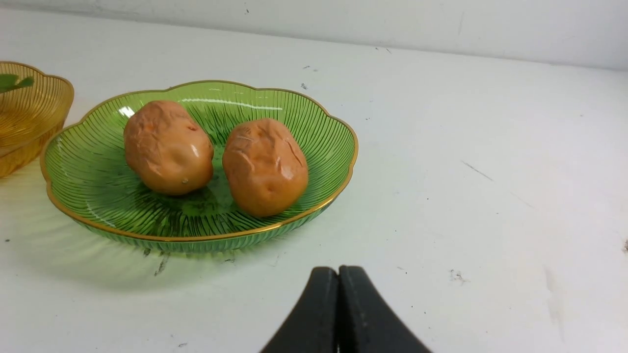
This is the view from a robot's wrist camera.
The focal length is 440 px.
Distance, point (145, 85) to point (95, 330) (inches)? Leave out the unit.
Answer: 14.3
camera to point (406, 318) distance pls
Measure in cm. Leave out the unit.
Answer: 29.1
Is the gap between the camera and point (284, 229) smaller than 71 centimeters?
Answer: Yes.
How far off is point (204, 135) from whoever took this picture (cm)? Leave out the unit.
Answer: 36.5
